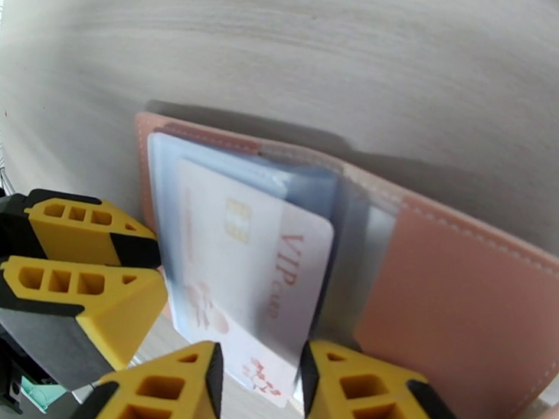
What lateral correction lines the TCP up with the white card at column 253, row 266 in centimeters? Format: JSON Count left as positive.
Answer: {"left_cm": 0.6}
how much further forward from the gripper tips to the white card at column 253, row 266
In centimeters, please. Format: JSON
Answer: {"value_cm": 1.4}
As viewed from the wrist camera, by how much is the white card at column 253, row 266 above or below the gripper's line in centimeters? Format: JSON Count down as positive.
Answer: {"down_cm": -2.5}
